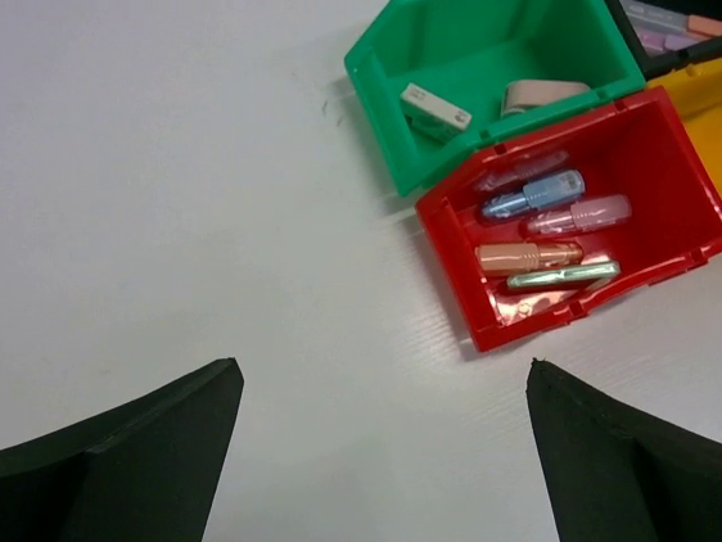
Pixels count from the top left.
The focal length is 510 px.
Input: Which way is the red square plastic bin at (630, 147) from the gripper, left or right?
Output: right
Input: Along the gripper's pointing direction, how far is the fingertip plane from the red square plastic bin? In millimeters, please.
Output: 248 millimeters
